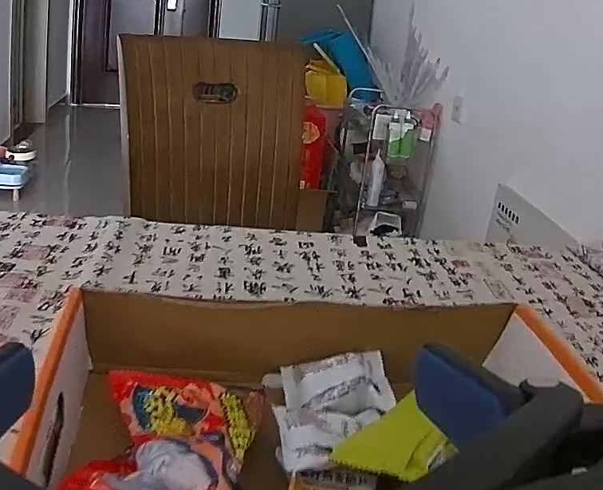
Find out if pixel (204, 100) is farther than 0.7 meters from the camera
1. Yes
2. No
1
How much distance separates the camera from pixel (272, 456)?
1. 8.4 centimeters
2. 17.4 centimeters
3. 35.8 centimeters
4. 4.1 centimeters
3
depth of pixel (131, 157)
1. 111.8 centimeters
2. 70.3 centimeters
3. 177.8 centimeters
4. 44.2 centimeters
1
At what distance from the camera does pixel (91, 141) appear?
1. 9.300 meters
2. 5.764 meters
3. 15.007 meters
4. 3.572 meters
4
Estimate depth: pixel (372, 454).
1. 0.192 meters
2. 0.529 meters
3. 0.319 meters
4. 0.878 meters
3
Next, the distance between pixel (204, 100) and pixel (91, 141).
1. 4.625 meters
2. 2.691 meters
2
